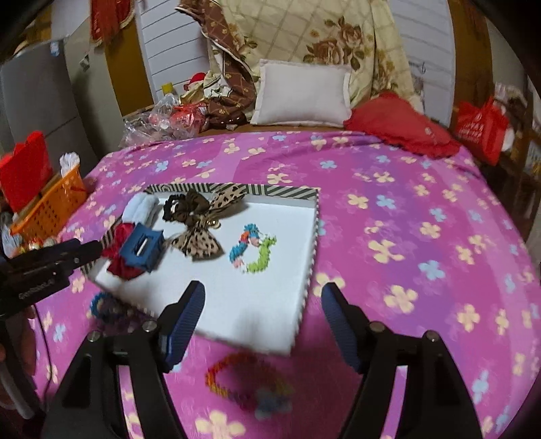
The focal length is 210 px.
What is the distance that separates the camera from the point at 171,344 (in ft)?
0.217

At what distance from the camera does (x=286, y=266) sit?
0.243m

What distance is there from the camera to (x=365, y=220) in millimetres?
281

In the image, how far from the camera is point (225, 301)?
22.0 cm

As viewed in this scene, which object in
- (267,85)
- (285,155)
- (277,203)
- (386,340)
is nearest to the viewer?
(386,340)

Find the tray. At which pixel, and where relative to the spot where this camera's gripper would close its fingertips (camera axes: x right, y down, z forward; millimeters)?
(253, 307), offset (-9, 45, 83)

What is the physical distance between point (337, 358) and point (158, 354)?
16.7 centimetres

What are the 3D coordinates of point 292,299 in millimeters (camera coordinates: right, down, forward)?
(34, 73, 212)

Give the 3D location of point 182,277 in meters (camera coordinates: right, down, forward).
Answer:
(-0.101, 0.060, 0.249)

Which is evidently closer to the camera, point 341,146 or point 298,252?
point 298,252

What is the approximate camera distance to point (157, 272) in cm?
25.8

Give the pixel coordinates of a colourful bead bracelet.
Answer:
[252, 250]

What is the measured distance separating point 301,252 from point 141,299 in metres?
0.219

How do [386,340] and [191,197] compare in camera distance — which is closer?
[386,340]

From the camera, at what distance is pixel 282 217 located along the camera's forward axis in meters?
0.304

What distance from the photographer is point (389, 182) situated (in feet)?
1.132

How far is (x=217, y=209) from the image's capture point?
0.984 ft

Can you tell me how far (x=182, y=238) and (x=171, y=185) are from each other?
0.435ft

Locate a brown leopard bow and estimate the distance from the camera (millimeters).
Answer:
(198, 236), 269 millimeters

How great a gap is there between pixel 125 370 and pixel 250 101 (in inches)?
36.54
